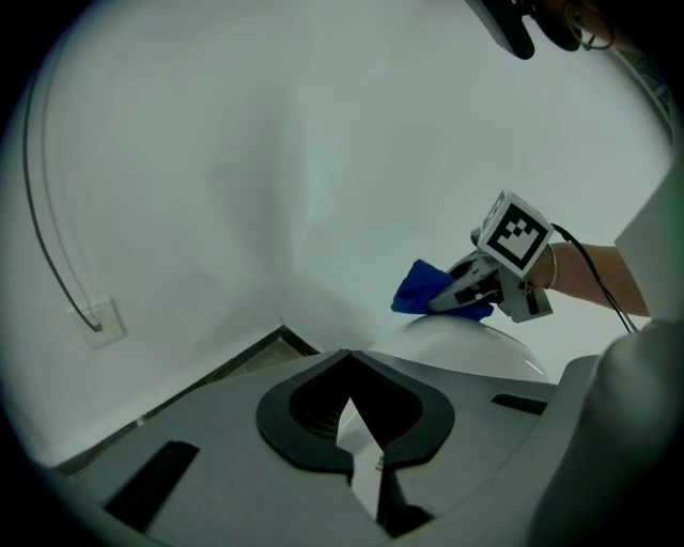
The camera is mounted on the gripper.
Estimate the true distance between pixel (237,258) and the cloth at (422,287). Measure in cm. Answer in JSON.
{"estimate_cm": 42.2}
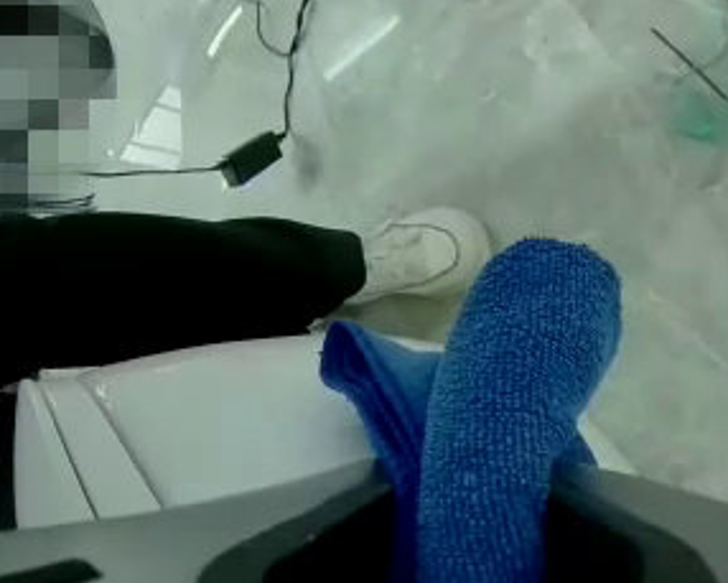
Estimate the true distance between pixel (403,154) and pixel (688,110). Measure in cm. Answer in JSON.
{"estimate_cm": 37.8}
